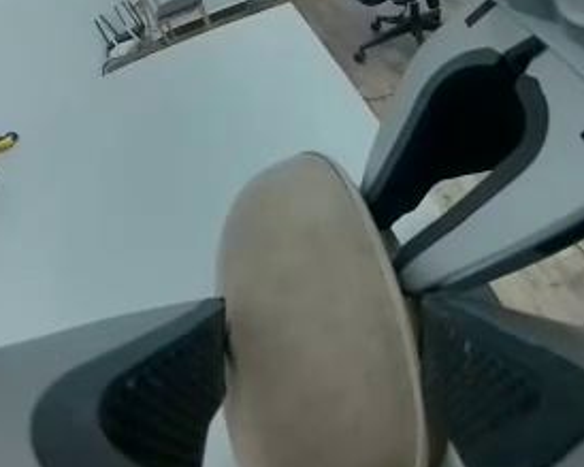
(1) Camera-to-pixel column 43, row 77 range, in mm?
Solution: Its depth is about 1133 millimeters.
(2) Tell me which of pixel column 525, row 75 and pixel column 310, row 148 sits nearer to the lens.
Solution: Pixel column 525, row 75 is nearer.
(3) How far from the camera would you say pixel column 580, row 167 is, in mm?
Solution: Looks like 62 millimeters.
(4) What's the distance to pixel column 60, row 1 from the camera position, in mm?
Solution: It's about 1242 millimeters away.
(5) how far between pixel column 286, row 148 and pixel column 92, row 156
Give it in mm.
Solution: It's about 237 millimeters.
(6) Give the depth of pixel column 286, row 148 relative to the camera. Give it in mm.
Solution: Close to 252 millimeters.
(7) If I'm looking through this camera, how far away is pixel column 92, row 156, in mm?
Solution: About 332 millimeters from the camera.
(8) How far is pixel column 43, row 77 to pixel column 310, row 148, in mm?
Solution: Somewhere around 1543 millimeters.
